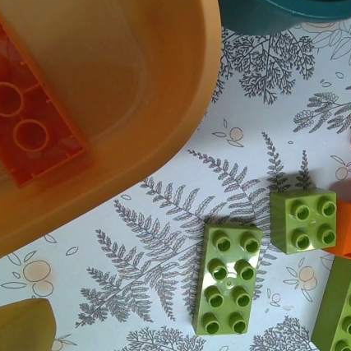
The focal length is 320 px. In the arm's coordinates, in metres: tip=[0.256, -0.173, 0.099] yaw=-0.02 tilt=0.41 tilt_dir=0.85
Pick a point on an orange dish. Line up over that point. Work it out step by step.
Orange dish: pixel (131, 94)
Going straight down, the gripper lands at: (168, 236)
Offset right in the image ~ -0.017 m
Offset up in the image ~ 0.074 m
Image right, in the arm's axes = (cos(yaw), sin(yaw)) = (cos(-0.02), sin(-0.02)) = (1.000, -0.020)
Image up, in the arm's axes = (-sin(yaw), cos(yaw)) = (0.020, 1.000)
Move = offset right * image right + offset up * image up = -0.017 * (1.000, -0.020) + 0.074 * (0.020, 1.000) = (-0.016, 0.074) m
Target = tip + move = (0.256, -0.173) + (-0.016, 0.074) = (0.240, -0.099) m
Length of the move = sqrt((-0.016)**2 + 0.074**2) = 0.076 m
Lined up to begin with (within 0.02 m)? 0.076 >= 0.02, so no
